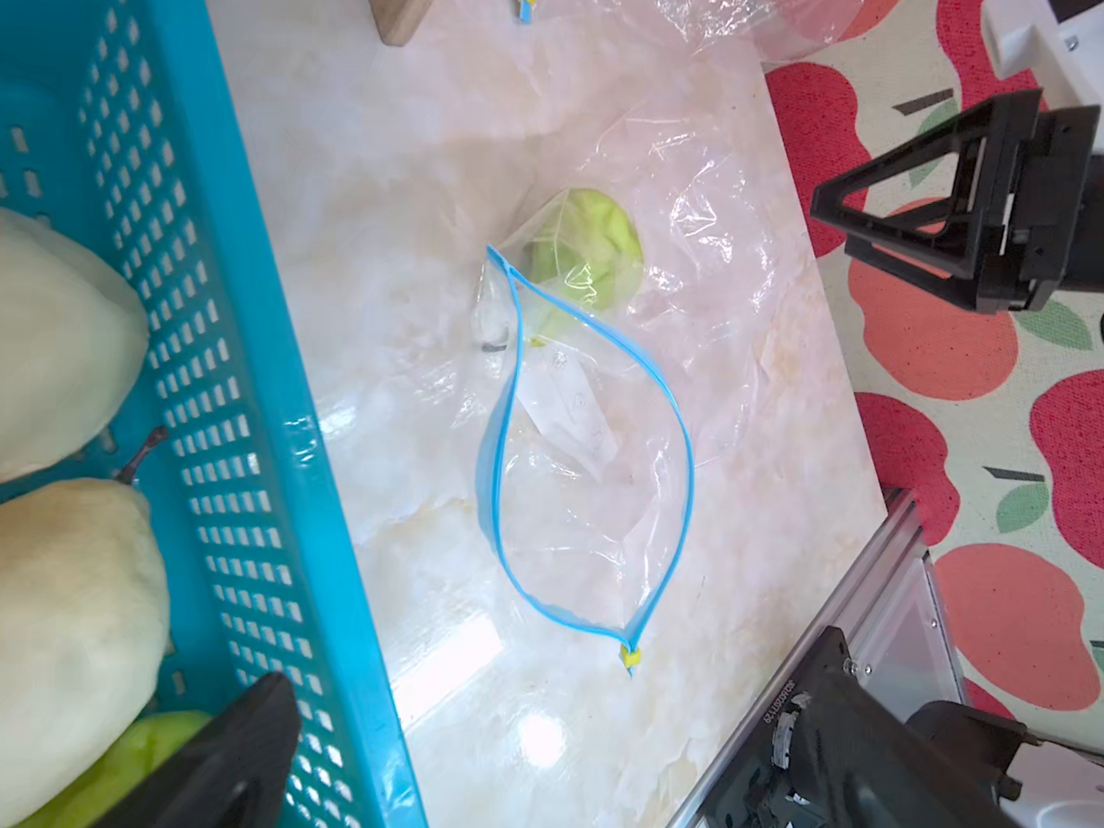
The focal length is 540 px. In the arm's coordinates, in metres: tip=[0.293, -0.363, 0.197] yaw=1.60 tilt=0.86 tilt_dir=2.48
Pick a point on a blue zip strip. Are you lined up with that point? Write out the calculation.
Blue zip strip: pixel (628, 636)
Going straight down, the gripper lands at: (316, 568)
Error right in the image ≈ 0.189 m
Error up in the image ≈ -0.057 m
Image right, in the arm's axes = (cos(yaw), sin(yaw)) = (cos(1.60), sin(1.60)) = (-0.029, 1.000)
Image up, in the arm's axes = (-sin(yaw), cos(yaw)) = (-1.000, -0.029)
Move = error right × image right + error up × image up = 0.189 × (-0.029, 1.000) + (-0.057) × (-1.000, -0.029) = (0.052, 0.191) m
New position = tip + move = (0.293, -0.363) + (0.052, 0.191) = (0.345, -0.172) m
Length of the move = √(0.052² + 0.191²) = 0.198 m
Lined up (within 0.02 m)? 0.198 ≥ 0.02, so no
